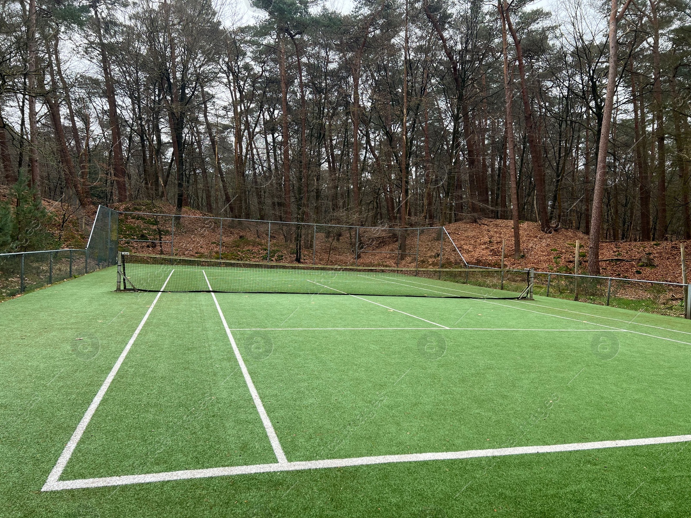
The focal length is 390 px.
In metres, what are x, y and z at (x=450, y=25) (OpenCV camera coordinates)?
(6.33, -14.12, 23.55)

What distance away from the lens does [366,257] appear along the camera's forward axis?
23.8 m

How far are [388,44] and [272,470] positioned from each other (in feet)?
83.7

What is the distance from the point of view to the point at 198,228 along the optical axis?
23797 millimetres

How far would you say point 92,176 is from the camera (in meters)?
29.4

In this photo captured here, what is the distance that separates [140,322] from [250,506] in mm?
5876

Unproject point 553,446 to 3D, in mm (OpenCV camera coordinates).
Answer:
(1759, 1589, 3290)

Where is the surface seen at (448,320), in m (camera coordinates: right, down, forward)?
(2.39, 1.42, 9.03)

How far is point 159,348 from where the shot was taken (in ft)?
18.8

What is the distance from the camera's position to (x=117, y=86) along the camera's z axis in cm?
2547

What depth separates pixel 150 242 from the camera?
22.1 metres

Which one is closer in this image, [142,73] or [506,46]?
[506,46]

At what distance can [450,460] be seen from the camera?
3.02 m

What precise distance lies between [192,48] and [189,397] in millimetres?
26141

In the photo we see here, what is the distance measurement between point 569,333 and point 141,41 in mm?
27115

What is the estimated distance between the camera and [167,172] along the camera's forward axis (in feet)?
104

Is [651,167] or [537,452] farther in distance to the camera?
[651,167]

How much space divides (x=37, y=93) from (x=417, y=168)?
74.9 feet

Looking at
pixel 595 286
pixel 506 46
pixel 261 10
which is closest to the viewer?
pixel 595 286

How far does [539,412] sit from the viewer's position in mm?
3956

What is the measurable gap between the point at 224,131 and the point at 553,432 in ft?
102

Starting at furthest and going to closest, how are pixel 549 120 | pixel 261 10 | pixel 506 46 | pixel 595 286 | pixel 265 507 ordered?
1. pixel 549 120
2. pixel 261 10
3. pixel 506 46
4. pixel 595 286
5. pixel 265 507

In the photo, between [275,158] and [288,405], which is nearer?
[288,405]
